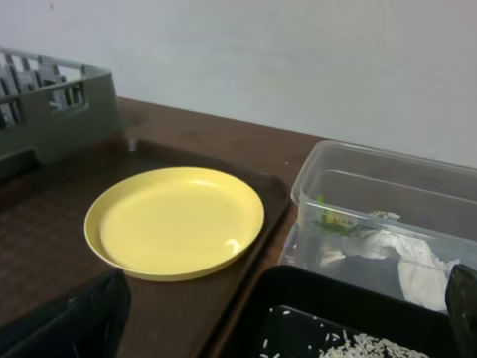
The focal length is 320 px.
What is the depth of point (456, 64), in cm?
49.9
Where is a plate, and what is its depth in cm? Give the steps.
Location: (175, 222)
Edge pixels: (85, 224), (262, 224)
Size in pixels = 262 - 85 = 177 px
Real size ≈ 18.2 cm
Depth = focal length × real size / size in pixels = 320 × 18.2 / 177 = 32.9 cm
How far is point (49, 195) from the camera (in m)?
0.39
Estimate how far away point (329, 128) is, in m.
0.61
